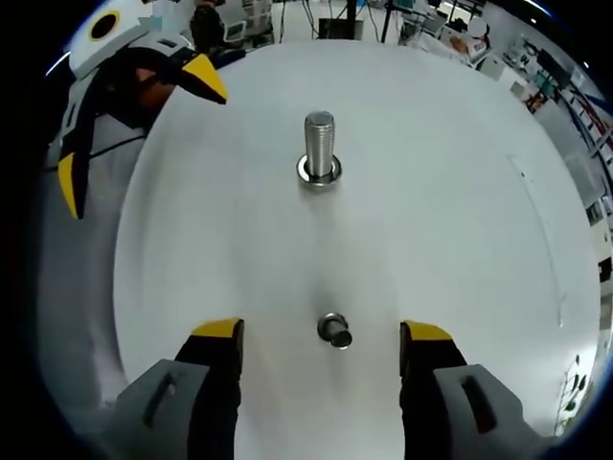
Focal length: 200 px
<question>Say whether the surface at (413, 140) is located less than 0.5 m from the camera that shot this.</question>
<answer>Yes.</answer>
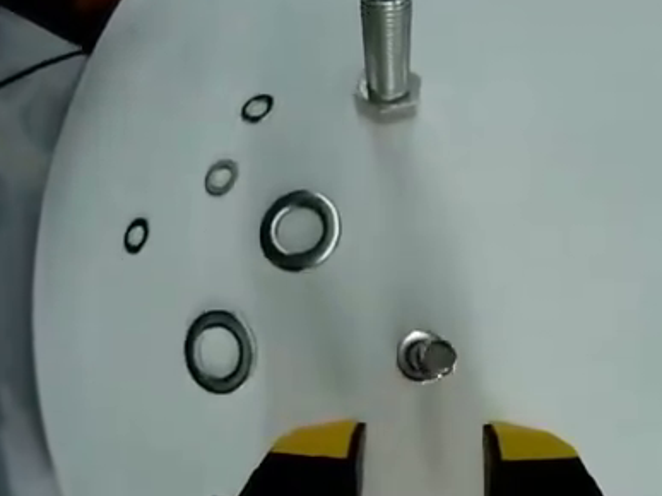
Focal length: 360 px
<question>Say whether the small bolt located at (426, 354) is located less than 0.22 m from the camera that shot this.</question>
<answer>Yes.</answer>
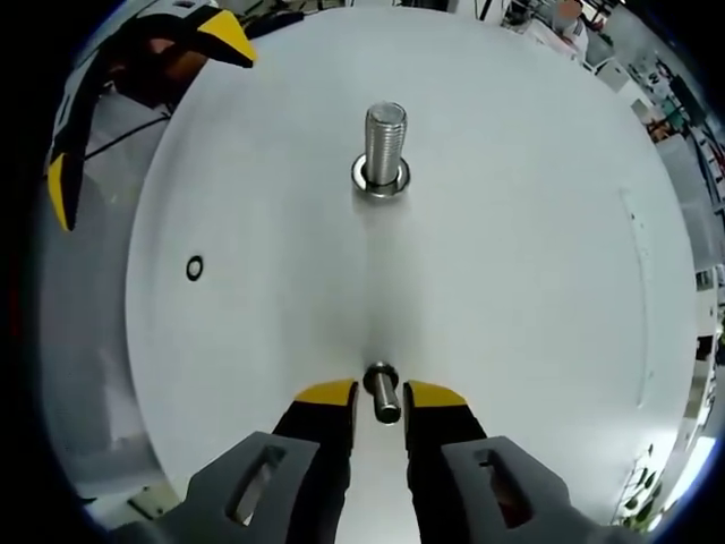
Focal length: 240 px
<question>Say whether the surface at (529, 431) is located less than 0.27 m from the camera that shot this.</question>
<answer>Yes.</answer>
